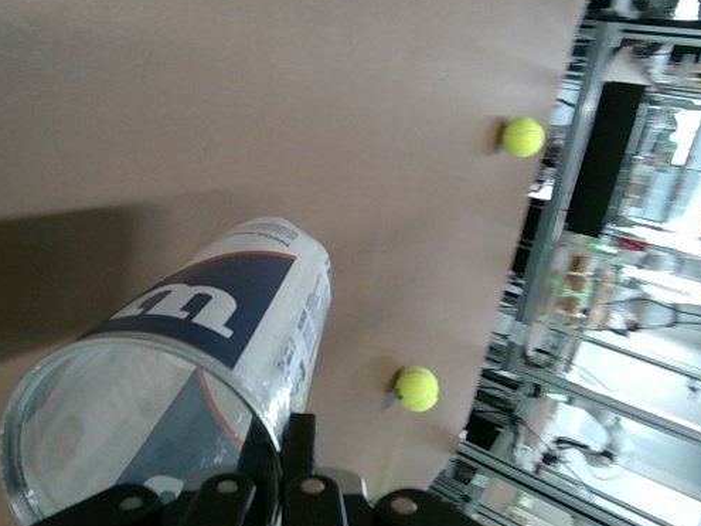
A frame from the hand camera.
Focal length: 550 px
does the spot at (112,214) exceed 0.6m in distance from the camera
No
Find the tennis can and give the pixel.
(177,389)
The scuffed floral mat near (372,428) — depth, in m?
I'd need a view that shows the scuffed floral mat, and this one doesn't.
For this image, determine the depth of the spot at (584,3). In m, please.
1.21m
